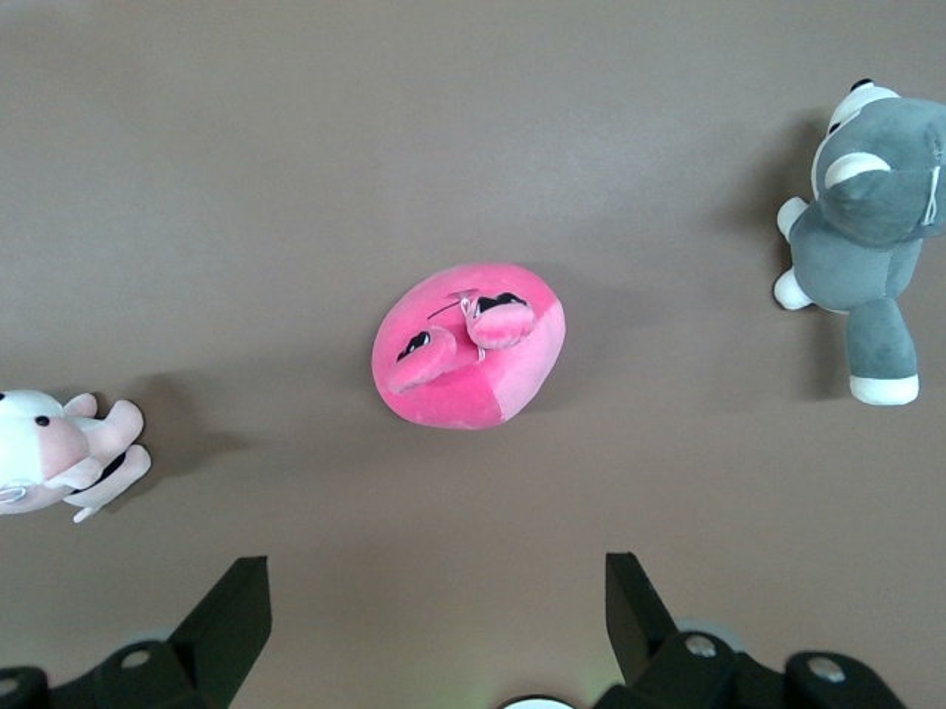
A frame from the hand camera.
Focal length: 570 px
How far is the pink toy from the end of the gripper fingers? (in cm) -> 30.1
